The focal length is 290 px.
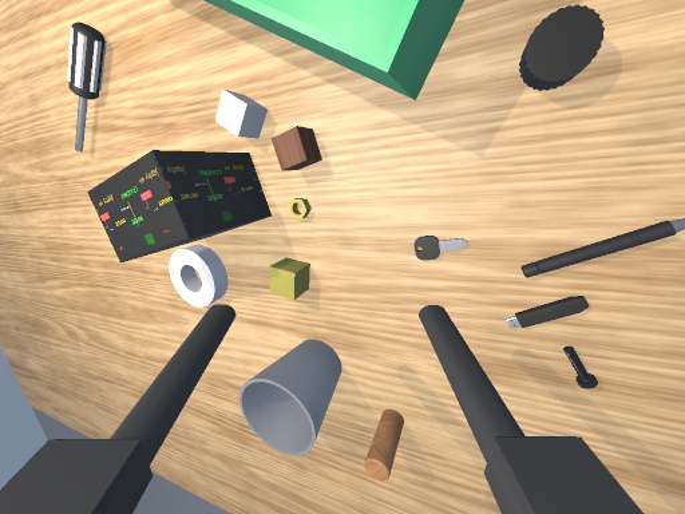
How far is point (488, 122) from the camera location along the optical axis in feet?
0.592

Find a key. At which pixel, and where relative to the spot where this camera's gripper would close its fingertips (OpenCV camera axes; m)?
(436, 246), offset (0.077, -0.036, 0.068)

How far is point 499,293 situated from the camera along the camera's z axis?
0.208 m

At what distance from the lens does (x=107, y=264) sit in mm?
409

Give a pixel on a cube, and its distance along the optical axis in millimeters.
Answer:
(289, 277), 248 millimeters

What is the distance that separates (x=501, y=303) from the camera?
8.25 inches

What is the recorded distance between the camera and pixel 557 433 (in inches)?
8.71

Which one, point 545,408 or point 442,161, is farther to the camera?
point 545,408

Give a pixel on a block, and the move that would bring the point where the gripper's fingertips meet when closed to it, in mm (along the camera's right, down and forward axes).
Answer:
(296, 149), offset (-27, -108, 67)

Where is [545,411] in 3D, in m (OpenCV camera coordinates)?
(0.155, 0.118, 0.220)

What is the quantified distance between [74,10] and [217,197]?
28.3 cm

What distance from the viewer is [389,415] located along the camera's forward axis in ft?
0.891

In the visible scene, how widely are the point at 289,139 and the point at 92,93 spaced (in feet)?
0.833

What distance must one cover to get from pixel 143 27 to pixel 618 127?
0.378m

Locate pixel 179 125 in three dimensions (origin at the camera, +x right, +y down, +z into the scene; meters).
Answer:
(-0.159, -0.129, 0.281)

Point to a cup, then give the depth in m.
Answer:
[278, 410], 0.272 m

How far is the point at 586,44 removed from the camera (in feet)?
0.451

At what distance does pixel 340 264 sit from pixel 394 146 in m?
0.106

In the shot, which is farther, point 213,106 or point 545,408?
point 213,106

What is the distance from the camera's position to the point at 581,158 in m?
0.168

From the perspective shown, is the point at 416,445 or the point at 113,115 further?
the point at 113,115

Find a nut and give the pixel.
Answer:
(295, 209)

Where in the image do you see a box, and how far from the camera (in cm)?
[177, 200], 18.8 cm
